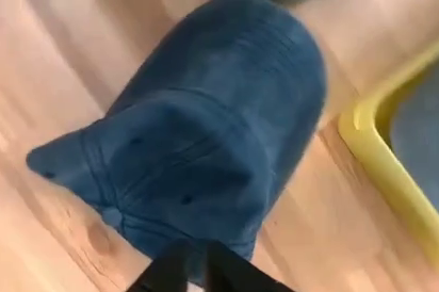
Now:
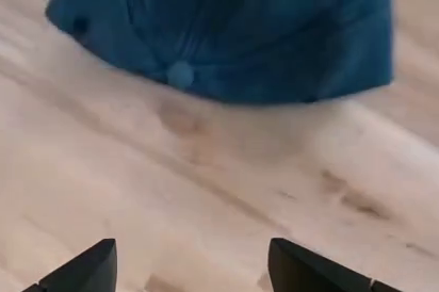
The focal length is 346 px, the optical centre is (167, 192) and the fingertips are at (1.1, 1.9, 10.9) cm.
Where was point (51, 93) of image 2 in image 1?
[17, 180]
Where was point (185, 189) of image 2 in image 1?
[85, 286]
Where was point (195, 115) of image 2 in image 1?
[112, 241]
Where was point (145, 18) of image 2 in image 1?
[102, 169]
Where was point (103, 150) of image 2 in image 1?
[38, 236]
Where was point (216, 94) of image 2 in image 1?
[130, 239]
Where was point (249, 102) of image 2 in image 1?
[148, 254]
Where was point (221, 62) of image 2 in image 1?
[141, 219]
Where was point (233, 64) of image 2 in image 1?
[148, 224]
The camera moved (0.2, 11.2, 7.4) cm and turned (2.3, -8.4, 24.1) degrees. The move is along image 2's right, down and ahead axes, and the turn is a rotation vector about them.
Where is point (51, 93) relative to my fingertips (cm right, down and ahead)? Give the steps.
Match in image 1: (17, 180)
Lens distortion: small
Without the rotation = (17, 180) rotated by (-2.3, 8.4, -24.1) degrees = (83, 243)
Shift in y = 243 − 93 = 150 px
Pixels from centre = 243 − 192 = 51 px
Depth = (focal length × move down − pixels from centre × move ahead) ÷ shift = (346 × 11.2 − 51 × 7.4) ÷ 150 = (3875.2 − 377.4) ÷ 150 = 3497.8 ÷ 150 = 23.3 cm
Right of the camera = (x − centre x) × depth ÷ focal length = (51 − 167) × 23.3 ÷ 346 = -7.8 cm
Down from the camera = (y − centre y) × depth ÷ focal length = (93 − 192) × 23.3 ÷ 346 = -6.7 cm
From the fingertips = (right, down, depth) − fingertips = (-7.8, -6.7, 23.3) − (1.1, 1.9, 10.9) = (-8.9, -8.6, 12.4) cm
Between the fingers? no
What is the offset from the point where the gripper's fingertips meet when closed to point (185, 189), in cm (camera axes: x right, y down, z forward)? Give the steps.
Match in image 1: (85, 286)
Lens distortion: small
Without the rotation = (85, 286) rotated by (-2.3, 8.4, -24.1) degrees = (183, 314)
Shift in y = 314 − 189 = 125 px
Pixels from centre = 314 − 192 = 122 px
Depth = (focal length × move down − pixels from centre × move ahead) ÷ shift = (346 × 11.2 − 122 × 7.4) ÷ 125 = (3875.2 − 902.8) ÷ 125 = 2972.4 ÷ 125 = 23.8 cm
Right of the camera = (x − centre x) × depth ÷ focal length = (185 − 167) × 23.8 ÷ 346 = 1.2 cm
Down from the camera = (y − centre y) × depth ÷ focal length = (189 − 192) × 23.8 ÷ 346 = -0.2 cm
From the fingertips = (right, down, depth) − fingertips = (1.2, -0.2, 23.8) − (1.1, 1.9, 10.9) = (0.1, -2.1, 12.9) cm
Between the fingers? no
